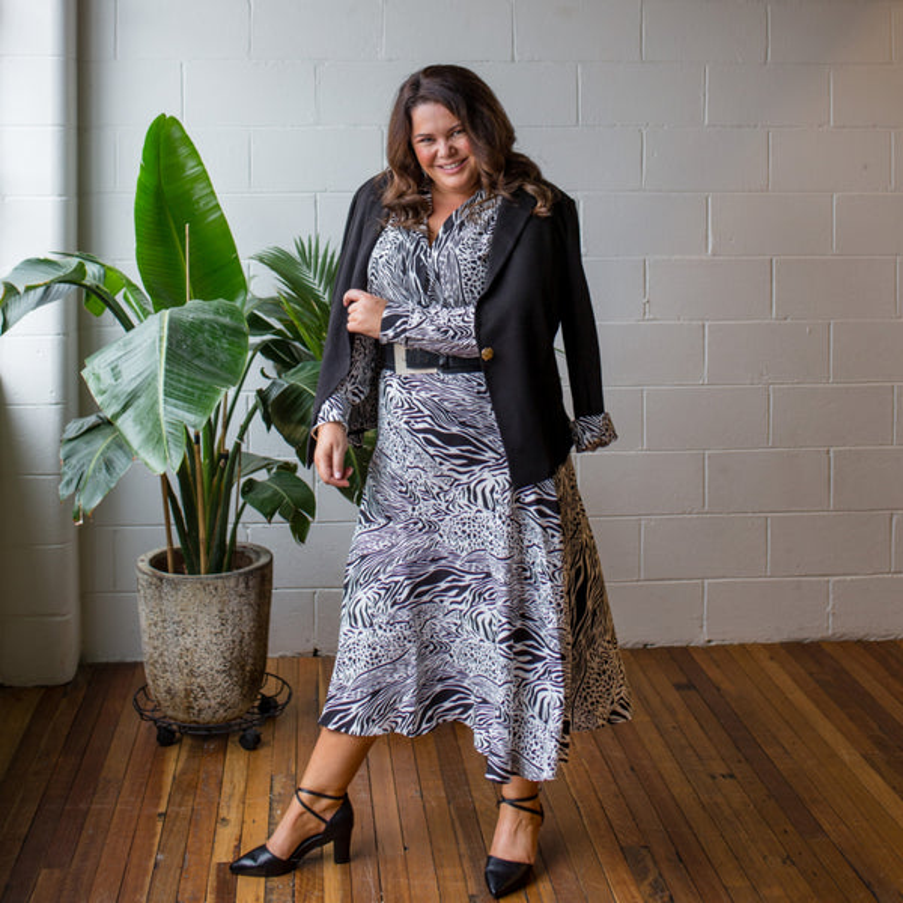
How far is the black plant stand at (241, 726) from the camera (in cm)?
273.2
